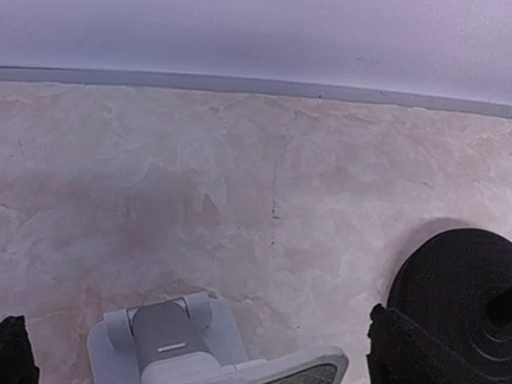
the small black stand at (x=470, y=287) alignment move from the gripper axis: right 13.7 centimeters; down 5.7 centimeters
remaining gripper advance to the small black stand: 5.5 centimeters
